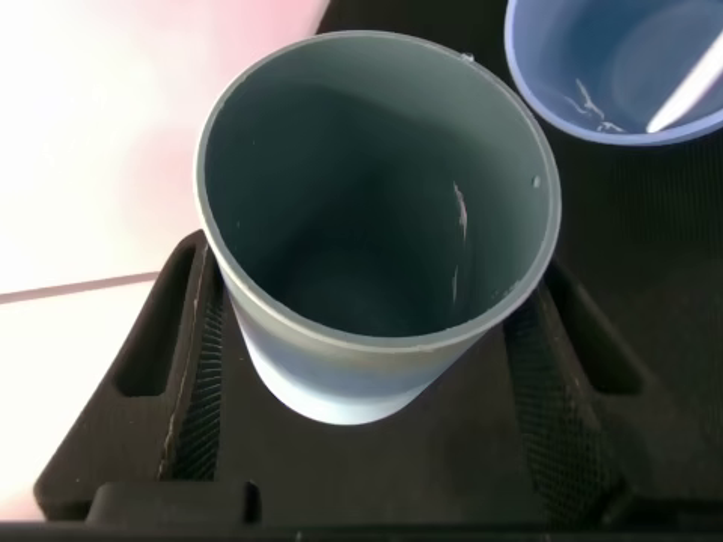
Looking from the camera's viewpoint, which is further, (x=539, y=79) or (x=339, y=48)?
(x=539, y=79)

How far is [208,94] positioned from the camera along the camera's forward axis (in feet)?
0.99

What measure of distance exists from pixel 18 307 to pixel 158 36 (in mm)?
205

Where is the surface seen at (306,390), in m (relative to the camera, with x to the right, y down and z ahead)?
(-0.013, 0.028, 0.112)

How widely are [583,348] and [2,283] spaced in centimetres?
33.4

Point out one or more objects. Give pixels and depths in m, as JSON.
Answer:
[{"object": "teal-green tumbler", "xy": [375, 226], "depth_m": 0.157}, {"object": "blue cup", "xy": [655, 68], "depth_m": 0.216}]

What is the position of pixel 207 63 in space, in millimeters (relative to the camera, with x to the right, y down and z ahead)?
(-94, -126, 287)

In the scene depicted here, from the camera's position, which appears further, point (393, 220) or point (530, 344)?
point (393, 220)

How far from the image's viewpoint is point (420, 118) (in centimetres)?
12.0

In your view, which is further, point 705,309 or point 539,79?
point 705,309

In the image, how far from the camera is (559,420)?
0.09 meters

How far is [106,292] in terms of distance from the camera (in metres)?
0.35

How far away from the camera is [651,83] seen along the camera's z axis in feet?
0.72

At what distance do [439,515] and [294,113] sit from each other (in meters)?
0.28

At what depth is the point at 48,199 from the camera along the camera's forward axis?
0.27 m

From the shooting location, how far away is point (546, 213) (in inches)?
3.70

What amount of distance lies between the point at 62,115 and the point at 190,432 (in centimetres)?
24.4

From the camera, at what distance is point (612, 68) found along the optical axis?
22.5cm
